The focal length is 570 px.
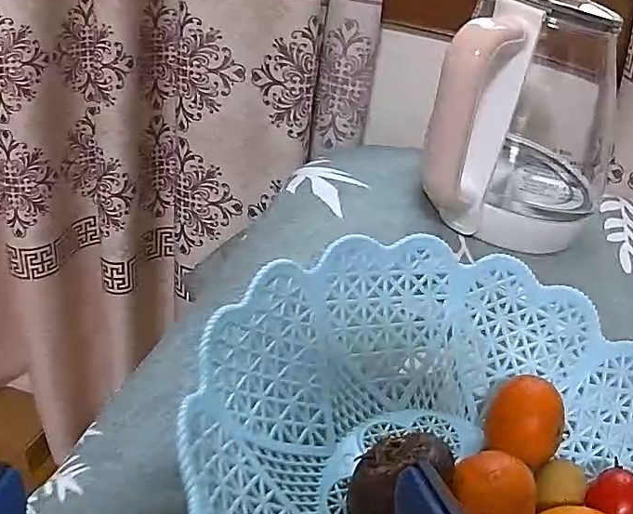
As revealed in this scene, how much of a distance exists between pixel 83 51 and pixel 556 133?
51.4 centimetres

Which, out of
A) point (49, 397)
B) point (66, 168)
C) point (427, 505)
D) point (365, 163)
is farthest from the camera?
point (49, 397)

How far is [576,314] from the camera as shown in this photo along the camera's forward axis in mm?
255

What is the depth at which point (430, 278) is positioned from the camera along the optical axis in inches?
10.46

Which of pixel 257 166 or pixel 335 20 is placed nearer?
pixel 335 20

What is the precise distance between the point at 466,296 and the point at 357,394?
7.2 cm

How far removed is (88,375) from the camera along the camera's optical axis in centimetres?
86.6

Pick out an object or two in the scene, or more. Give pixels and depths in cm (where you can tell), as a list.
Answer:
- blue lattice basket (277, 417): 21.3 cm
- dark fruit (385, 470)
- glass kettle (529, 130)

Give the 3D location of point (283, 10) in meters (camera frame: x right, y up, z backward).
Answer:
(-0.024, 0.252, -0.549)

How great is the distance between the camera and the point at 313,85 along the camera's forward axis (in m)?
0.601

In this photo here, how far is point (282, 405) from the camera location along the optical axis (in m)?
0.218

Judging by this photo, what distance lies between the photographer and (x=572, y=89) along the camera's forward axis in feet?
1.269

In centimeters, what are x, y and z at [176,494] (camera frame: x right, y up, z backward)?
(-5.0, -8.8, -19.4)

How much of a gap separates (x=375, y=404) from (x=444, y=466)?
6.4 centimetres

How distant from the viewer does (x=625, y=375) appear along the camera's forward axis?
23.7 cm

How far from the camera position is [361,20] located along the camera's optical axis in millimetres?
579

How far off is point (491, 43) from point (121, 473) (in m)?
0.305

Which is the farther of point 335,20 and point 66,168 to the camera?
point 66,168
